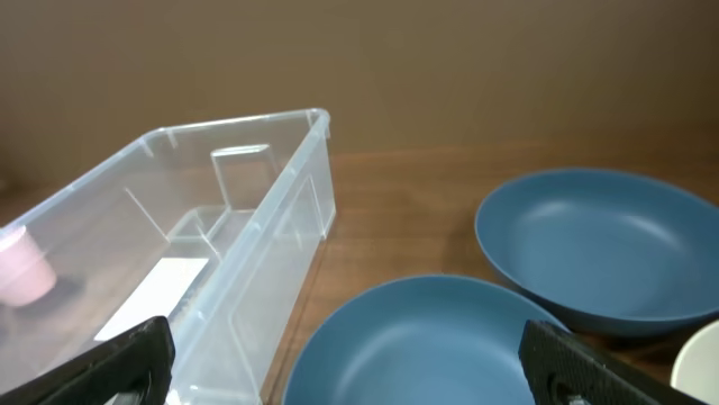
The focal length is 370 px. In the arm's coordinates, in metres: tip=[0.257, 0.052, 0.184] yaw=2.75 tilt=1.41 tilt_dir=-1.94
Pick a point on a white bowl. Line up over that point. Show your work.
White bowl: at (694, 371)
Going straight down, the gripper lands: below the picture
Gap right in the picture ≈ 0.180 m
Gap up in the picture ≈ 0.068 m
Picture right, in the arm's axes = (cos(yaw), sin(yaw)) = (cos(2.75), sin(2.75)) = (-0.924, 0.382)
Picture up, in the arm's axes = (-sin(yaw), cos(yaw)) = (-0.382, -0.924)
Move = gap right × picture right + gap up × picture up = 0.180 × (-0.924, 0.382) + 0.068 × (-0.382, -0.924) = (-0.192, 0.006) m
Target = tip + move = (0.257, 0.052) + (-0.192, 0.006) = (0.065, 0.058) m
Length of the move = √((-0.192)² + 0.006²) = 0.192 m
Lined up already (within 0.02 m)? 0.192 ≥ 0.02, so no
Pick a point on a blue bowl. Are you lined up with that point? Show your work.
Blue bowl: at (598, 237)
Going straight down, the gripper lands: below the picture
Gap right in the picture ≈ 0.213 m
Gap up in the picture ≈ 0.228 m
Picture right, in the arm's axes = (cos(yaw), sin(yaw)) = (cos(2.75), sin(2.75)) = (-0.924, 0.382)
Picture up, in the arm's axes = (-sin(yaw), cos(yaw)) = (-0.382, -0.924)
Move = gap right × picture right + gap up × picture up = 0.213 × (-0.924, 0.382) + 0.228 × (-0.382, -0.924) = (-0.284, -0.129) m
Target = tip + move = (0.257, 0.052) + (-0.284, -0.129) = (-0.027, -0.077) m
Length of the move = √((-0.284)² + (-0.129)²) = 0.312 m
Lined up (within 0.02 m)? 0.312 ≥ 0.02, so no
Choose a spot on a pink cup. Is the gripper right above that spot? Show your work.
Pink cup: at (28, 277)
Going straight down, the gripper lands: below the picture
Gap right in the picture ≈ -0.334 m
Gap up in the picture ≈ 0.182 m
Picture right, in the arm's axes = (cos(yaw), sin(yaw)) = (cos(2.75), sin(2.75)) = (-0.924, 0.382)
Picture up, in the arm's axes = (-sin(yaw), cos(yaw)) = (-0.382, -0.924)
Move = gap right × picture right + gap up × picture up = -0.334 × (-0.924, 0.382) + 0.182 × (-0.382, -0.924) = (0.239, -0.296) m
Target = tip + move = (0.257, 0.052) + (0.239, -0.296) = (0.496, -0.244) m
Length of the move = √(0.239² + (-0.296)²) = 0.380 m
Lined up (within 0.02 m)? 0.380 ≥ 0.02, so no
